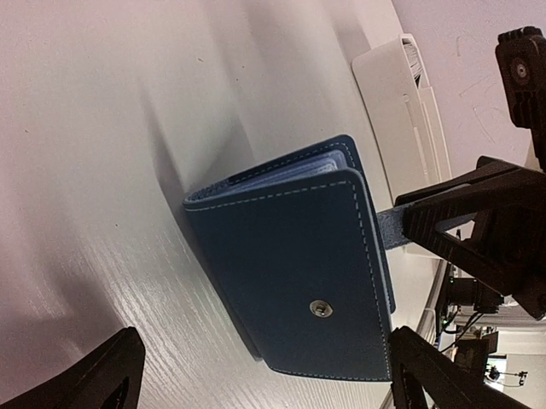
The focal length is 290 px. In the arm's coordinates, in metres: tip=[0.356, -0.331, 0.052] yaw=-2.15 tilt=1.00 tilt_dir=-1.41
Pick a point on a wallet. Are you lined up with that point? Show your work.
Wallet: at (287, 229)
Going straight down, the gripper lands at: (194, 326)
Offset right in the image ≈ 0.003 m
Offset up in the image ≈ 0.043 m
Image right, in the arm's axes = (cos(yaw), sin(yaw)) = (cos(-2.15), sin(-2.15)) = (-0.547, -0.837)
Image up, in the arm's axes = (-sin(yaw), cos(yaw)) = (0.837, -0.547)
Move = offset right × image right + offset up × image up = 0.003 × (-0.547, -0.837) + 0.043 × (0.837, -0.547) = (0.034, -0.026) m
Target = tip + move = (0.356, -0.331) + (0.034, -0.026) = (0.390, -0.357) m
Length of the move = √(0.034² + (-0.026)²) = 0.043 m
Lined up (within 0.02 m)? 0.043 ≥ 0.02, so no
